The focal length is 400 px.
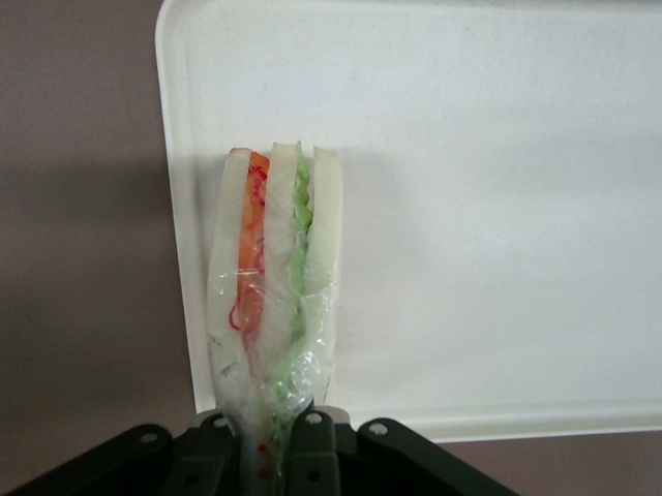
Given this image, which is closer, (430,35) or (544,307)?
(430,35)

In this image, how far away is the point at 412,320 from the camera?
0.251m

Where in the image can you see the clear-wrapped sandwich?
[274,269]

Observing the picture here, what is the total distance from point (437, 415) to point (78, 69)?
0.293 m

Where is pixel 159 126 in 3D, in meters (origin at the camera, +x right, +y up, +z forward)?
(-0.091, 0.066, 0.209)

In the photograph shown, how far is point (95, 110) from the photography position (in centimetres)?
20.4

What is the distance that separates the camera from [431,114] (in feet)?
0.710

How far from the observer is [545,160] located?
0.754 feet

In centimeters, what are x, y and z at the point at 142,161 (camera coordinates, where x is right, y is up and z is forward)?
(-10.2, 4.9, 21.3)

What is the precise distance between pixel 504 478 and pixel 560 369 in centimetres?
9.7

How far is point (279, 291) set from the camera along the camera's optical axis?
129mm

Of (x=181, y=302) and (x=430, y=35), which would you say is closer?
(x=430, y=35)

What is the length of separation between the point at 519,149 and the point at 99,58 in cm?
22.6

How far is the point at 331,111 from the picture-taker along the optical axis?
211mm

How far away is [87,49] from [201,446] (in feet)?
0.646

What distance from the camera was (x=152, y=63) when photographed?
0.200m

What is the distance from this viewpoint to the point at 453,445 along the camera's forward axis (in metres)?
0.284

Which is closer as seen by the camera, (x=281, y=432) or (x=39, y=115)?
(x=281, y=432)

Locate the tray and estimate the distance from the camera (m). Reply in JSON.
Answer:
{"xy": [497, 207], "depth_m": 0.235}
